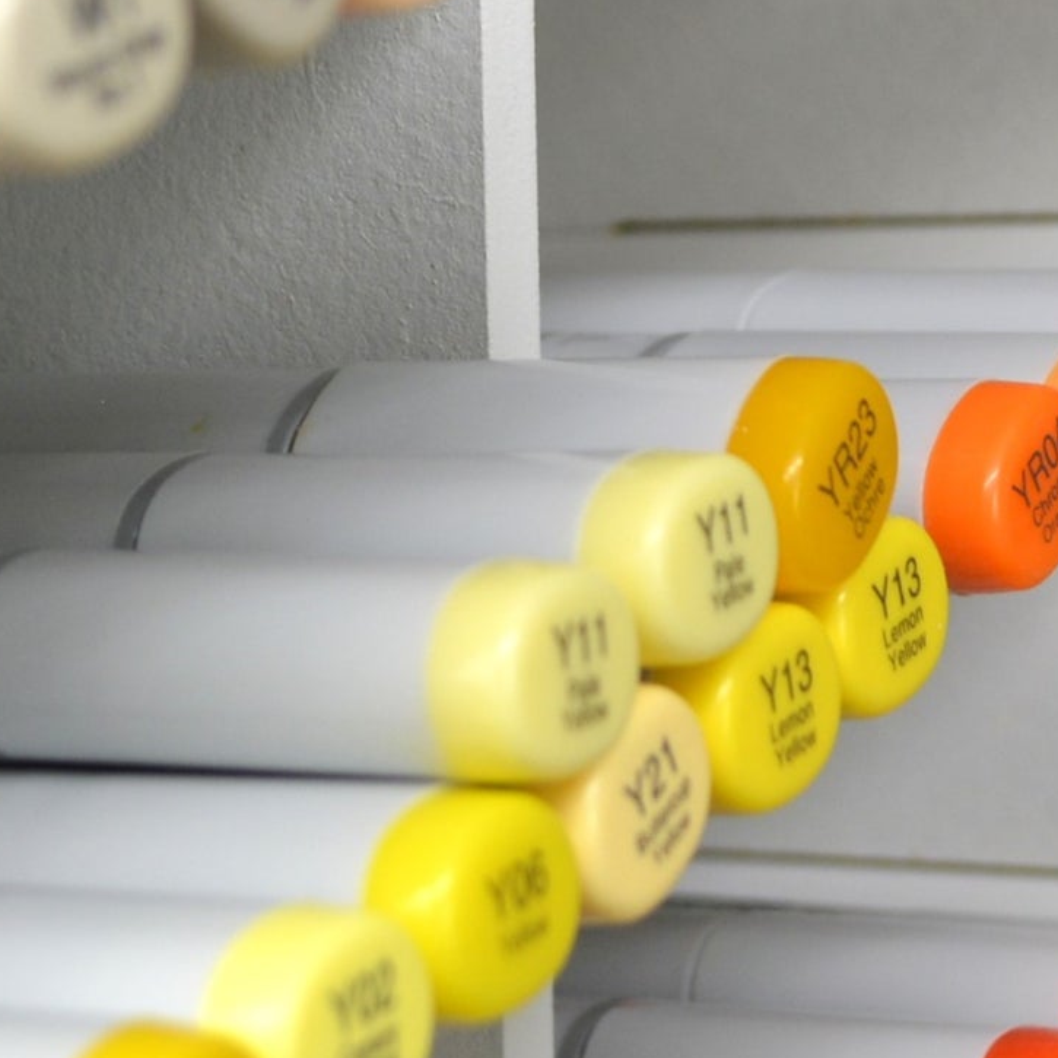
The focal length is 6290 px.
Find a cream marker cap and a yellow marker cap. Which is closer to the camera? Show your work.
Cream marker cap: pixel (50, 41), depth: about 34.6 cm
Yellow marker cap: pixel (638, 810), depth: about 40.5 cm
Compare the depths: 34.6 < 40.5
Closer: cream marker cap
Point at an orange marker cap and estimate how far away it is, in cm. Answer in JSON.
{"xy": [1007, 483], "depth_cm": 45.5}
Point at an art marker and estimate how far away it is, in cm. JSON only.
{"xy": [215, 507], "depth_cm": 42.8}
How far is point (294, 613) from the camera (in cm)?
40.4
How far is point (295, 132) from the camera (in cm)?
46.0
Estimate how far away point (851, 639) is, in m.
0.43
